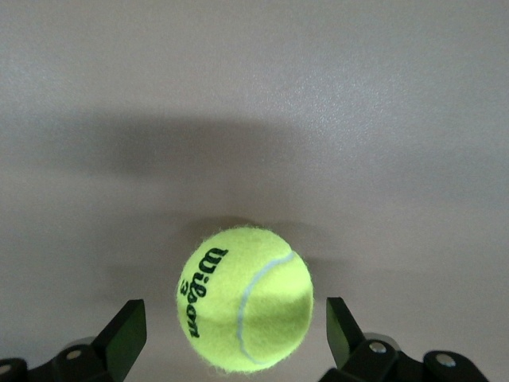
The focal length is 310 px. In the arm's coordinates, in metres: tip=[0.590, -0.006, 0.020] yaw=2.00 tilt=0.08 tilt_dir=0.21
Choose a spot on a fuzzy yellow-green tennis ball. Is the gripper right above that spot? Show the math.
Fuzzy yellow-green tennis ball: at (244, 292)
Spot straight below the gripper: (236, 304)
Error right in the image: about 0.007 m
Error up in the image: about 0.024 m
Image right, in the arm's axes = (cos(yaw), sin(yaw)) = (cos(2.00), sin(2.00)) = (-0.416, 0.909)
Image up, in the arm's axes = (-sin(yaw), cos(yaw)) = (-0.909, -0.416)
Move = error right * image right + error up * image up = 0.007 * (-0.416, 0.909) + 0.024 * (-0.909, -0.416) = (-0.025, -0.004) m
New position = tip + move = (0.590, -0.006) + (-0.025, -0.004) = (0.565, -0.010) m
Length of the move = sqrt((-0.025)^2 + (-0.004)^2) = 0.025 m
Lined up (within 0.02 m)? 0.025 >= 0.02, so no
